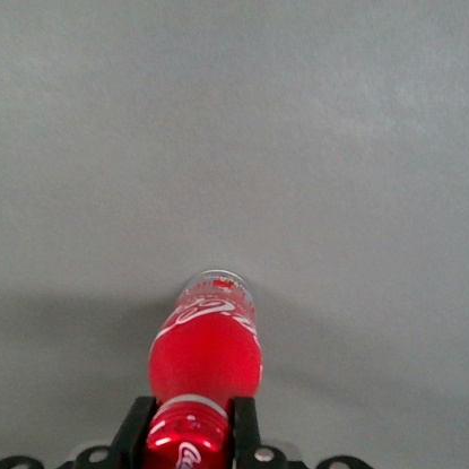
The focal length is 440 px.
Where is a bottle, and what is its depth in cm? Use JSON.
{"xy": [206, 361], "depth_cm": 16.8}
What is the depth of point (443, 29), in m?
0.265
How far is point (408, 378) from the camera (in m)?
0.303
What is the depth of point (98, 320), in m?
0.311
